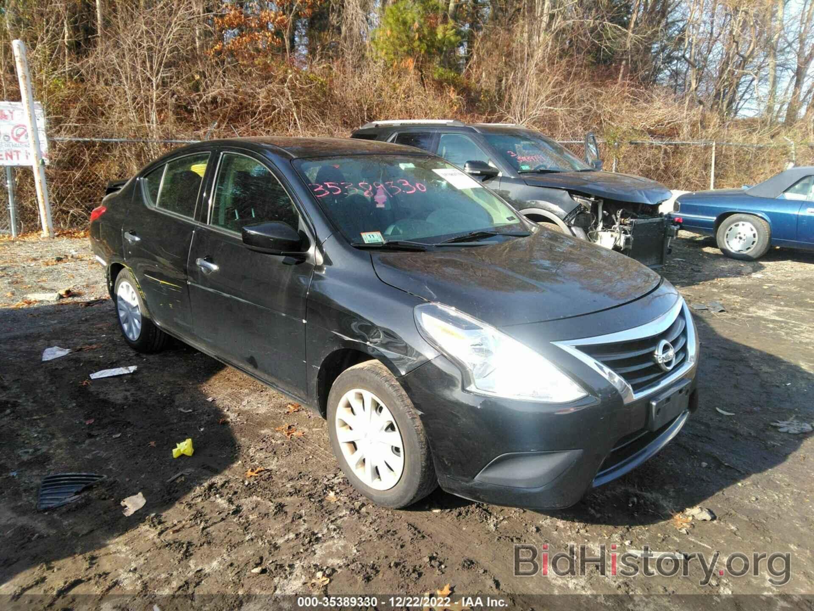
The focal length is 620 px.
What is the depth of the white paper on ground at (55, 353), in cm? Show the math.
Opposite edges: (41, 358), (69, 349)
True size: about 25.3 cm
Size in the image = sqrt((69 - 41)^2 + (358 - 349)^2) = 29 px
Depth = focal length * true size / size in the image = 620 * 25.3 / 29 = 540.9 cm
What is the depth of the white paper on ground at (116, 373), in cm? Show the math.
Opposite edges: (89, 376), (137, 368)
True size: about 38.4 cm
Size in the image = sqrt((137 - 89)^2 + (376 - 368)^2) = 49 px
Depth = focal length * true size / size in the image = 620 * 38.4 / 49 = 485.9 cm
